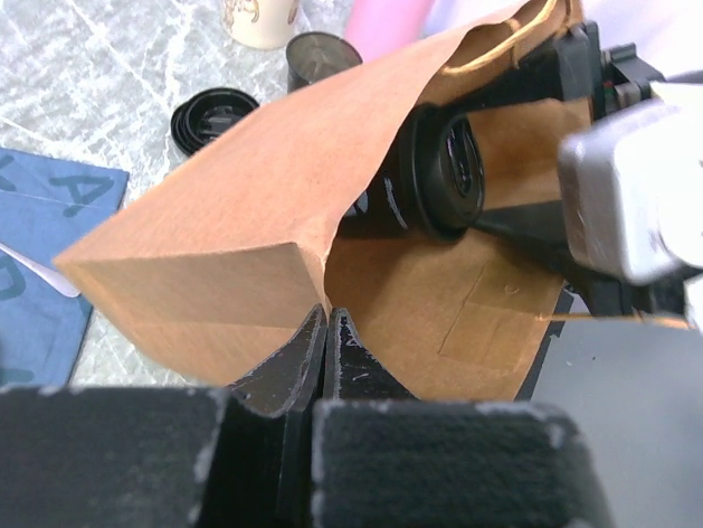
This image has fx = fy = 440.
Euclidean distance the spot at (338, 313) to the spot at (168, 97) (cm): 49.6
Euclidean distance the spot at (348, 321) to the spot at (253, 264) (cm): 4.7
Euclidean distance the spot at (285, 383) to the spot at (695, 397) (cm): 65.9
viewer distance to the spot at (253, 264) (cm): 15.5
